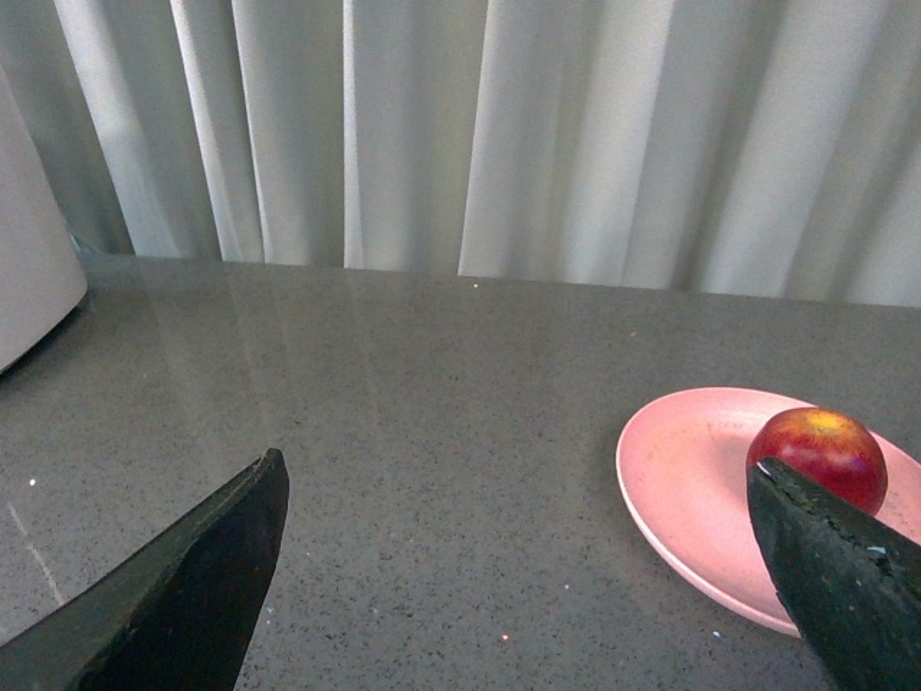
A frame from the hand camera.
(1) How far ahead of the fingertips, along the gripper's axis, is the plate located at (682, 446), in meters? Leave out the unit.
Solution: 0.281
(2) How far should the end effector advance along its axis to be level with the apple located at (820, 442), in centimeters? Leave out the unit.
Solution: 20.4
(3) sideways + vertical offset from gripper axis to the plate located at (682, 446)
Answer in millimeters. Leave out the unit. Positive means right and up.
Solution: (+170, -224)
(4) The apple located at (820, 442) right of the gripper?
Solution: Yep
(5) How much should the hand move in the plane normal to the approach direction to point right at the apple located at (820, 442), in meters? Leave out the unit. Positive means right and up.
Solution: (+0.218, -0.158)
